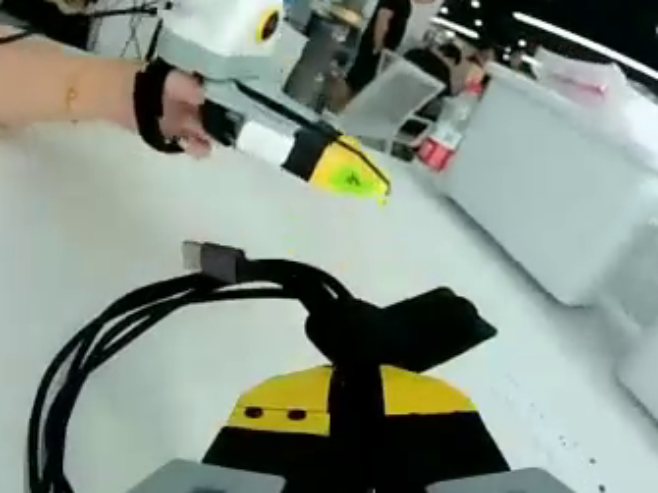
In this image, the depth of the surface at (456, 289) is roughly 18.9 inches.
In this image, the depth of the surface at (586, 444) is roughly 12.3 inches.
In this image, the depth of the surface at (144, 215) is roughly 12.4 inches.
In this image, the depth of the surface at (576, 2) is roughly 145.8 inches.
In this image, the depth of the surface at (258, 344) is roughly 10.7 inches.
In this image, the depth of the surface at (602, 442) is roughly 12.7 inches.
